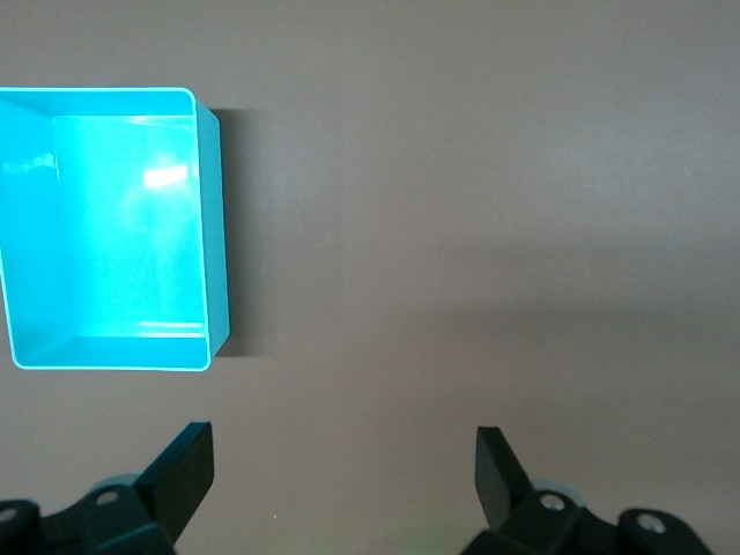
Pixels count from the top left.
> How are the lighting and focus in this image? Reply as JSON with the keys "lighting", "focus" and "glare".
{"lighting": "moderate, with soft shadows", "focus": "mostly sharp", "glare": true}
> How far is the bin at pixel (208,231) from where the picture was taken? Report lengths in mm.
537
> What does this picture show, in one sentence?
An empty bright blue plastic bin sits on a plain grey-brown surface, with your two black gripper fingers visible along the bottom edge.
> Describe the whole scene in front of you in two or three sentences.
You are looking down at a smooth, grey-brown surface that is mostly bare. An open, rectangular blue bin with nothing inside stands at the upper left, casting a shadow to its right. Your black gripper fingers reach in from the bottom left and bottom right, with nothing held between them.
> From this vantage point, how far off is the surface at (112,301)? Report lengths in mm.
624
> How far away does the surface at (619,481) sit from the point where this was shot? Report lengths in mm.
661
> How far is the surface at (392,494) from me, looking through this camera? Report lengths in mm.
669
